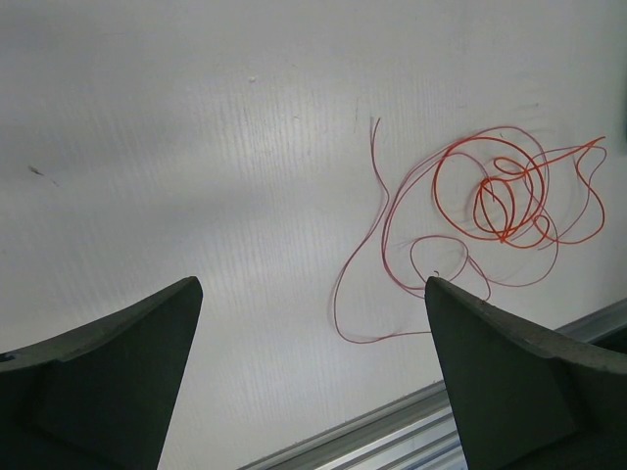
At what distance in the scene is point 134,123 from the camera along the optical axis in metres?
0.224

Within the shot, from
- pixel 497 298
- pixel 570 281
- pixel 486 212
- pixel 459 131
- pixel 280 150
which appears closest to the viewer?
pixel 280 150

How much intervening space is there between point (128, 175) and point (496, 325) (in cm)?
21.7

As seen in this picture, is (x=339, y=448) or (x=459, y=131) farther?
(x=339, y=448)

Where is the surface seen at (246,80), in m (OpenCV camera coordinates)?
(-0.044, -0.101, 0.241)

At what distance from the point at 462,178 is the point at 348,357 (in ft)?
0.610

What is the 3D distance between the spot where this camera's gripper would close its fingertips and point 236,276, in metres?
0.140

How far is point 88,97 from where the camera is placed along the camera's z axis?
0.696 feet

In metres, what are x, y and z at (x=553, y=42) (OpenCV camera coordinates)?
(0.203, -0.170, 0.325)

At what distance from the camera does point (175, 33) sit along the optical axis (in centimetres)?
21.9

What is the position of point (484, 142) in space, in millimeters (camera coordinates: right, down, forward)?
(145, -85, 328)

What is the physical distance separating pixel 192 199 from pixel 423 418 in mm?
327

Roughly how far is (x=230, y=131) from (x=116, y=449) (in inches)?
7.80

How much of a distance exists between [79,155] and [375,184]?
199 mm

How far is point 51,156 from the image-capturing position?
0.700 ft

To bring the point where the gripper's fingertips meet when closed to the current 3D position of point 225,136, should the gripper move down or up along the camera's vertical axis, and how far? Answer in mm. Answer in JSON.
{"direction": "up", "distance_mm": 84}

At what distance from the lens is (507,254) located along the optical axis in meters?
0.380

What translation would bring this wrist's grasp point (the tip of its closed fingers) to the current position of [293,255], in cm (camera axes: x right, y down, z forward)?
(-1.5, -0.7, 14.0)

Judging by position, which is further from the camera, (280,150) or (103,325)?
(280,150)

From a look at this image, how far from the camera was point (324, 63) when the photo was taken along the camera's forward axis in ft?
0.843

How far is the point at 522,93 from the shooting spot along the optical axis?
329mm

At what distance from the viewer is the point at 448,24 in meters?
0.283

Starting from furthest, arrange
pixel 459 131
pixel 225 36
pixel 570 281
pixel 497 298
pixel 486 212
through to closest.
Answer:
pixel 570 281 > pixel 497 298 > pixel 486 212 > pixel 459 131 > pixel 225 36

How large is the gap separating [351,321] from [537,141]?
238 mm

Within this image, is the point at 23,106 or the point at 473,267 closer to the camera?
the point at 23,106

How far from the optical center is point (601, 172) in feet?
1.308

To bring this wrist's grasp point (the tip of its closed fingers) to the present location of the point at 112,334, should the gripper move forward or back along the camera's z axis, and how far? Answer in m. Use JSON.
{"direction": "back", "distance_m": 0.060}
